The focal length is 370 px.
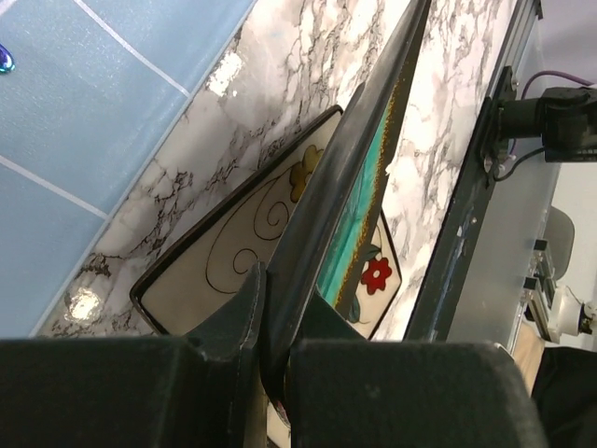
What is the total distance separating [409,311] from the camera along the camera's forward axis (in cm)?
46.4

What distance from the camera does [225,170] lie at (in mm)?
244

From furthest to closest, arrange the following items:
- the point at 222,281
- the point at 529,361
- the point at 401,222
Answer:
the point at 529,361, the point at 401,222, the point at 222,281

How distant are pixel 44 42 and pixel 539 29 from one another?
91.6 cm

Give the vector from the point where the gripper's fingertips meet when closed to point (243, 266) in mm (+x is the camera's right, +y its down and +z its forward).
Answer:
(-32, 7, 99)

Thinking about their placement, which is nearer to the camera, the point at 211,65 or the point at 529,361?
the point at 211,65

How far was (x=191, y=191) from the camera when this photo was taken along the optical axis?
0.748 ft

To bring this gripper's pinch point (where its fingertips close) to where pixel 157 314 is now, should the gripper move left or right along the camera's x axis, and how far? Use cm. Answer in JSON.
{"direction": "left", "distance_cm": 7.2}

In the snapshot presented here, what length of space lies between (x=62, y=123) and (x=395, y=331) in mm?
395

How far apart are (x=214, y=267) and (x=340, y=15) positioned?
9.39 inches

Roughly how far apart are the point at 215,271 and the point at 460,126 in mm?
440

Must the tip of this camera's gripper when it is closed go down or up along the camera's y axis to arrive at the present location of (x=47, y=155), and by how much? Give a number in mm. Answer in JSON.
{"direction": "up", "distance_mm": 53}

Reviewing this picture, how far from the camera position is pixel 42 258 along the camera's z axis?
0.558 feet

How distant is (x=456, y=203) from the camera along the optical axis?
1.768ft

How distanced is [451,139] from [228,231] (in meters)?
0.390

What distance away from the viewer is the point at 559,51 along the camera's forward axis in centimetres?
77.4

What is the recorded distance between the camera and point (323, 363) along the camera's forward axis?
0.033 metres

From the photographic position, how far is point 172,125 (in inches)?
8.25

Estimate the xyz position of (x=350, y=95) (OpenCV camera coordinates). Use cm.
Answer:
(4.5, -12.1, 33.1)

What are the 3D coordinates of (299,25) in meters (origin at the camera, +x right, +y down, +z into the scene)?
(-0.001, -0.155, 0.278)

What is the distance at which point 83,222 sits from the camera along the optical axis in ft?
0.590

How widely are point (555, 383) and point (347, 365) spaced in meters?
1.378

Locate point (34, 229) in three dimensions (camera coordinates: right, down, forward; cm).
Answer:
(-12.4, 0.0, 16.8)

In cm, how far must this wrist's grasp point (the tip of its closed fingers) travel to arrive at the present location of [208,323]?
6.3

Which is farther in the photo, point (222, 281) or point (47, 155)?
point (222, 281)

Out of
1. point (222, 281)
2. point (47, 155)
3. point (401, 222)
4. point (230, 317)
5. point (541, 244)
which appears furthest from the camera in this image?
point (541, 244)

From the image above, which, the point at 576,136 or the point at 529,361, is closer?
the point at 576,136
